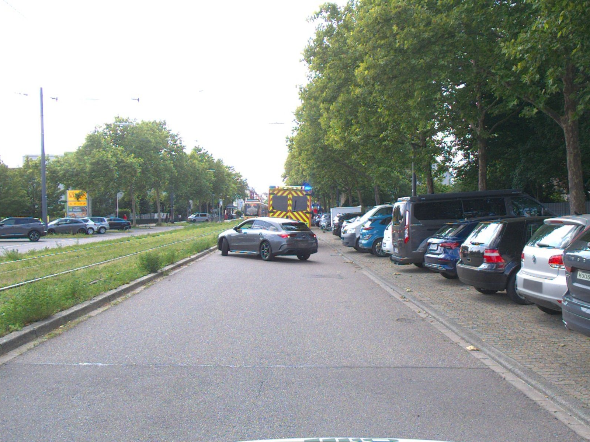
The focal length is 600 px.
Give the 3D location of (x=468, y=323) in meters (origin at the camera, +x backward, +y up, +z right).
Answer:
(-8.50, -1.41, 2.51)

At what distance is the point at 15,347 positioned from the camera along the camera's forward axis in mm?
6827

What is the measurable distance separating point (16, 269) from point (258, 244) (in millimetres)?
7703

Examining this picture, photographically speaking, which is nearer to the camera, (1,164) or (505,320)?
(505,320)

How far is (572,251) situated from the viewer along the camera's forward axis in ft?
19.7

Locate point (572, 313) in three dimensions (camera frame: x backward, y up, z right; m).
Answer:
(-5.95, -0.90, 2.83)

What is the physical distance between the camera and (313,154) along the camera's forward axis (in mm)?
57872

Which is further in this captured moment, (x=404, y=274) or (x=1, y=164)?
(x=1, y=164)

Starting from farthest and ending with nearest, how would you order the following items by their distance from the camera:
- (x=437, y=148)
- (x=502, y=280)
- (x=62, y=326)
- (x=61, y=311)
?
(x=437, y=148) → (x=502, y=280) → (x=61, y=311) → (x=62, y=326)

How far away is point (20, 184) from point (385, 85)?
1906 inches

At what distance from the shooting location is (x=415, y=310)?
1002 centimetres

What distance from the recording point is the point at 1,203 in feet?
179

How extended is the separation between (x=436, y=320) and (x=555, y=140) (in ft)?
75.8

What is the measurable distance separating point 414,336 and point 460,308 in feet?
7.41

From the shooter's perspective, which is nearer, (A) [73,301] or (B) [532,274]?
(B) [532,274]

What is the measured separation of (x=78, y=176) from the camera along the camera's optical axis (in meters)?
57.1

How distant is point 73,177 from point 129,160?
6836mm

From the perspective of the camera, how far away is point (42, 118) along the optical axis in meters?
47.7

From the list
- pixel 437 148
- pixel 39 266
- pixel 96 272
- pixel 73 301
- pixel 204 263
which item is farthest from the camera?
pixel 437 148

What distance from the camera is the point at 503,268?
1009 cm

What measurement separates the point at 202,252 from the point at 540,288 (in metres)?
15.8

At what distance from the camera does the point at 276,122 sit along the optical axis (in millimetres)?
47809

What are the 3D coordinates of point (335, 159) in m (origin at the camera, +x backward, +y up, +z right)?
(-61.98, 6.11, 4.24)
